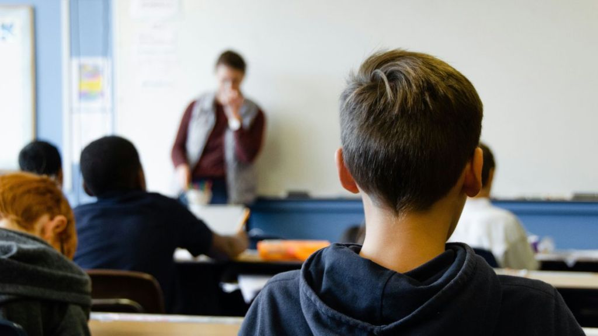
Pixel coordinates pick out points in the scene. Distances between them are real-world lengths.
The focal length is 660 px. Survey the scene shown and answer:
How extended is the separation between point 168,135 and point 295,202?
1044 millimetres

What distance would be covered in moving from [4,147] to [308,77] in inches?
93.6

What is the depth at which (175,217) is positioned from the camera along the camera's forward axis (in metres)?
2.26

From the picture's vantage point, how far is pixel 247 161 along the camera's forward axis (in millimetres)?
4473

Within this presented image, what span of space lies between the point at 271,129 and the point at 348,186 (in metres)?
3.82

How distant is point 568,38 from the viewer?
4.27 m

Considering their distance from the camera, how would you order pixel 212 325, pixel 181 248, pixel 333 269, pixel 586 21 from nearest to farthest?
pixel 333 269, pixel 212 325, pixel 181 248, pixel 586 21

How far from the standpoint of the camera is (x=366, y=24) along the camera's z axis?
14.8ft

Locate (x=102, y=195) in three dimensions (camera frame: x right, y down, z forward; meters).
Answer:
(-0.66, 0.09, 2.25)

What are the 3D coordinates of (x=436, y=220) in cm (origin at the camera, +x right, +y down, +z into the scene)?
(17, 7, 82)

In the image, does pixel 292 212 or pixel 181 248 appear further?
pixel 292 212

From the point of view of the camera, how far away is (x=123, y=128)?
481 centimetres

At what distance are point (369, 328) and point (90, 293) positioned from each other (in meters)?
0.85

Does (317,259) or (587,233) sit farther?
(587,233)

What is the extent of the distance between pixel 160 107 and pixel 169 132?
0.62ft

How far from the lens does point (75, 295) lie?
1360mm

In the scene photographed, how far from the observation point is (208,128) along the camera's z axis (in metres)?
4.49

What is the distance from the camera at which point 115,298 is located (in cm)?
187

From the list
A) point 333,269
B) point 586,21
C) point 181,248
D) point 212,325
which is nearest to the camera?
point 333,269

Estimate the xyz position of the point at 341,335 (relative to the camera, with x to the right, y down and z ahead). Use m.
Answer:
(0.05, 0.19, 0.77)

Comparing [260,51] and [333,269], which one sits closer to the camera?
[333,269]

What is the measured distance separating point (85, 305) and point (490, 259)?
4.75ft

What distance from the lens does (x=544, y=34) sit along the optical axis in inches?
169
